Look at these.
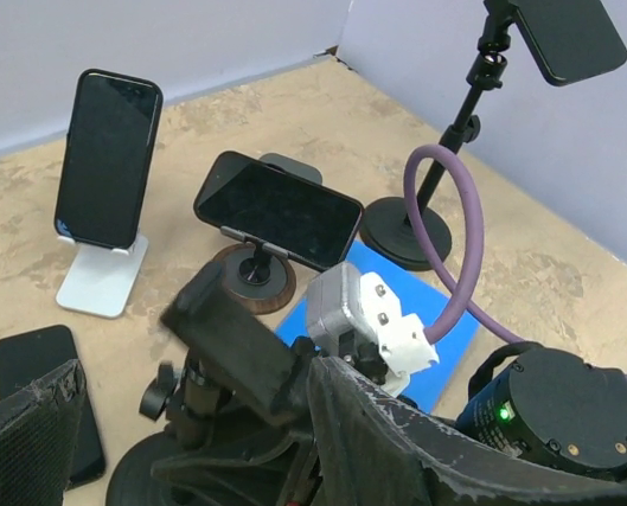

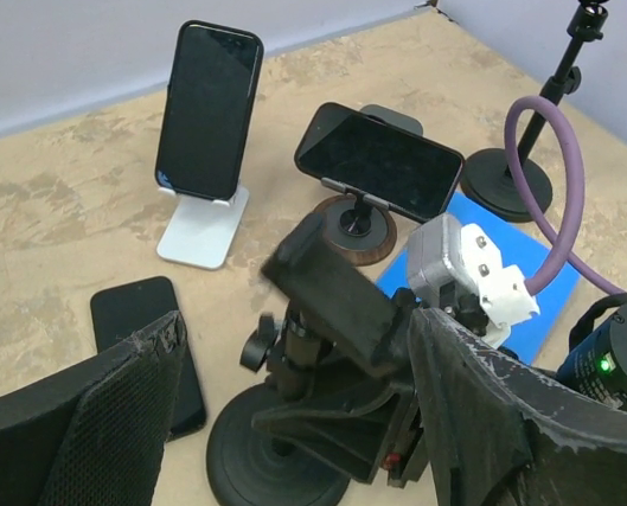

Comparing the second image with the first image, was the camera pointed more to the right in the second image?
No.
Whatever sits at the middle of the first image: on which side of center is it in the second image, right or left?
Right.
